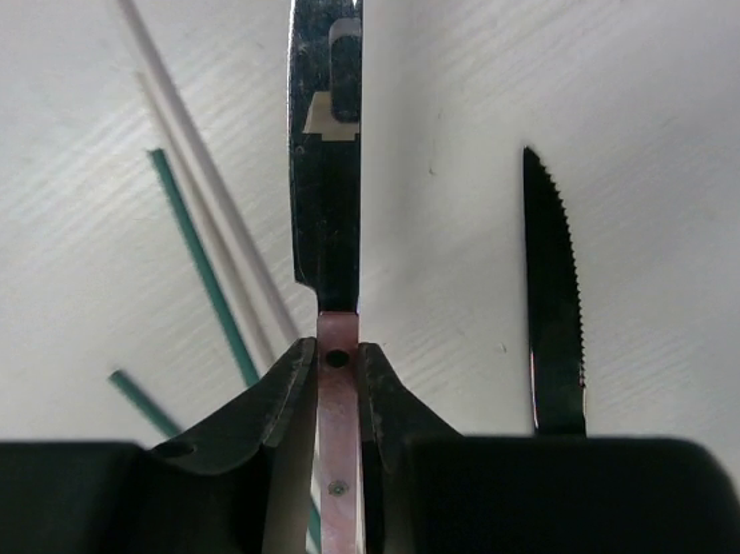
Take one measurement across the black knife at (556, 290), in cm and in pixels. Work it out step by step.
Physical size ≈ 1.7 cm
Edges: (526, 292), (577, 289)
Apparent size = sqrt((577 - 526)^2 + (292 - 289)^2) = 51 px
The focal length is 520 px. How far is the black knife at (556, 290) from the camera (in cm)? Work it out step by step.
Distance = focal length * physical size / apparent size = 520 * 1.7 / 51 = 17.3 cm
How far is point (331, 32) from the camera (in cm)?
11.7
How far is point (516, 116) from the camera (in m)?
0.162
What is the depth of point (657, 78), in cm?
15.7
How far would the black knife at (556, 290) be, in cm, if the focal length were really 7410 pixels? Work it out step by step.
Distance = focal length * physical size / apparent size = 7410 * 1.7 / 51 = 247.0 cm
